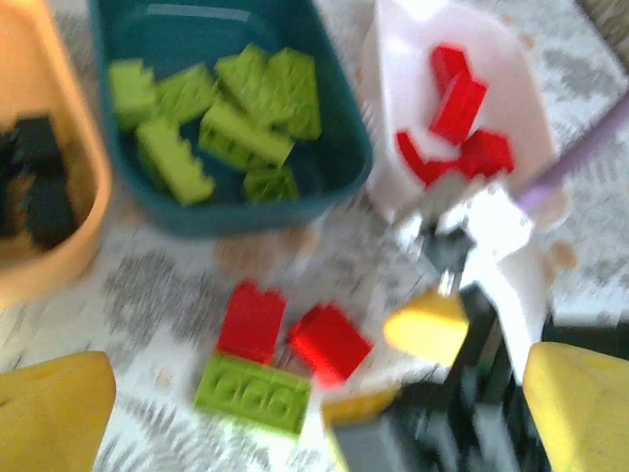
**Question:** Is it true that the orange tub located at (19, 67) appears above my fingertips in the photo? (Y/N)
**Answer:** Y

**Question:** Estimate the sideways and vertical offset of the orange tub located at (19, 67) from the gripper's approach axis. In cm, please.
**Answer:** 20.7 left and 4.0 up

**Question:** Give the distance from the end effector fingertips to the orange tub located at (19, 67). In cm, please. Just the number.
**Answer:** 31.6

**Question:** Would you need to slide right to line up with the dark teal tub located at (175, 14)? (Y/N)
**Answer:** N

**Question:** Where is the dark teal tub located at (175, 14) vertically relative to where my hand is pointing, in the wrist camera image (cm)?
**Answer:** 7.4 up

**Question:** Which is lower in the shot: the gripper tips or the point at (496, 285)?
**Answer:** the gripper tips

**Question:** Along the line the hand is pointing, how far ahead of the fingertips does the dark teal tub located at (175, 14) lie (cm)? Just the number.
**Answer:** 32.9

